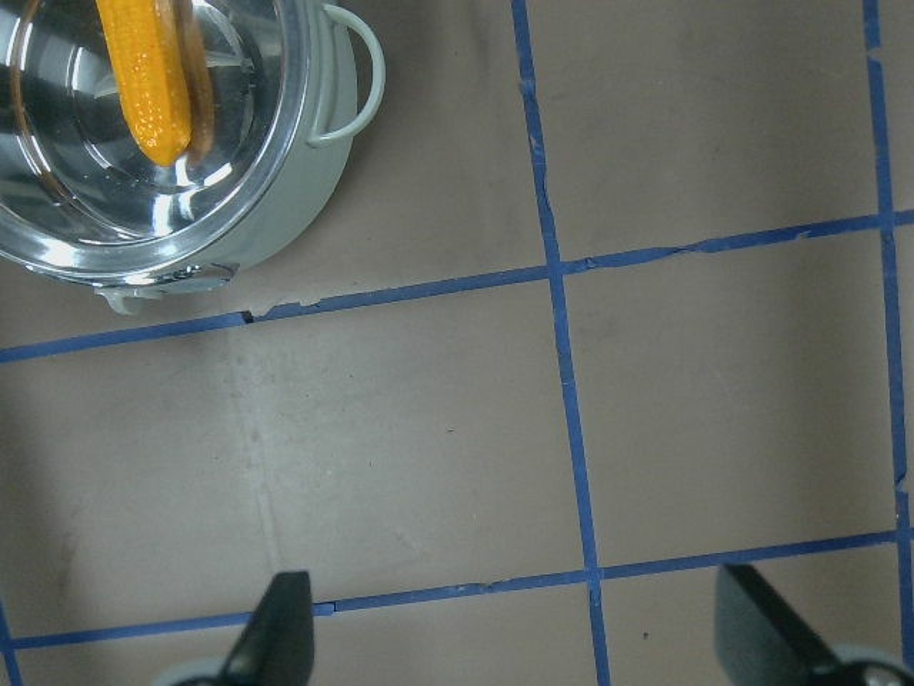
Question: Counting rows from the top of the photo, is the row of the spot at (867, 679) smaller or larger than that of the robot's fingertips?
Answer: Larger.

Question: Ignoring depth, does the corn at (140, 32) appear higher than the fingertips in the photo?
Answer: Yes.

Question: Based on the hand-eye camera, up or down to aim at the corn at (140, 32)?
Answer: Up.

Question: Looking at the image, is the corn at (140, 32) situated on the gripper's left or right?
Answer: Left.

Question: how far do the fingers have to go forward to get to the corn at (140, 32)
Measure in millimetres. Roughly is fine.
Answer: 246 millimeters.

